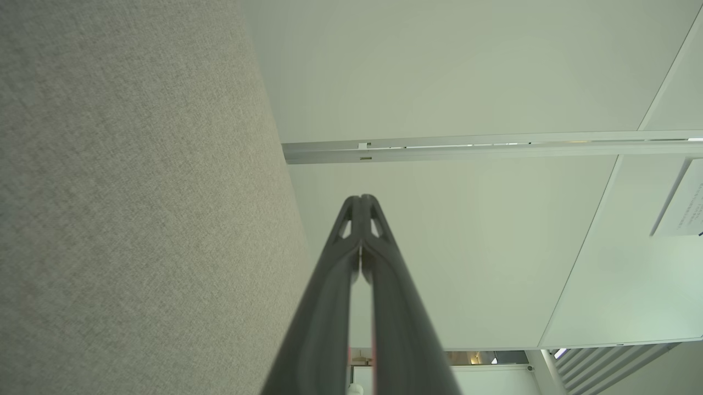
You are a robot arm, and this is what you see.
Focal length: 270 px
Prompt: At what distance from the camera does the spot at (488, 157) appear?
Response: About 708mm from the camera.

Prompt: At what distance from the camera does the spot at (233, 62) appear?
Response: About 276mm from the camera.

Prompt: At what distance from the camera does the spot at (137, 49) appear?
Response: About 160mm from the camera.

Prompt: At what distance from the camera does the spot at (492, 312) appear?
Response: About 1016mm from the camera.

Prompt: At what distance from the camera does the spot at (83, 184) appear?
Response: About 129mm from the camera.

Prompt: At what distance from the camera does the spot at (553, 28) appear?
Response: About 541mm from the camera.

